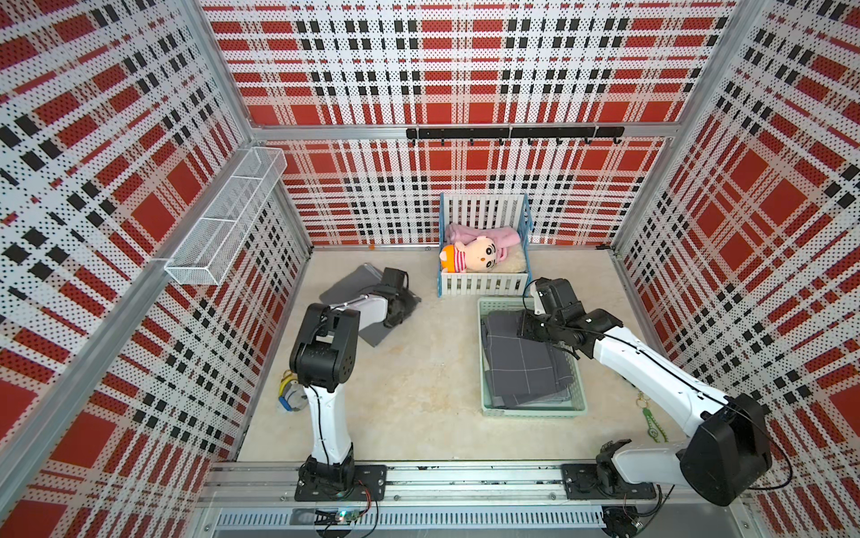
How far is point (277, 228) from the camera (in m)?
1.10
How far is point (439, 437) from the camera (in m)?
0.82
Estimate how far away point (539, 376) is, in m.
0.85
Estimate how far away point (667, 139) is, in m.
0.94
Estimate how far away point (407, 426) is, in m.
0.83
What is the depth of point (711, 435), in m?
0.40
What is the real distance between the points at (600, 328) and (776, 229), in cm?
46.0
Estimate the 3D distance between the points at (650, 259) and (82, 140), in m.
1.38
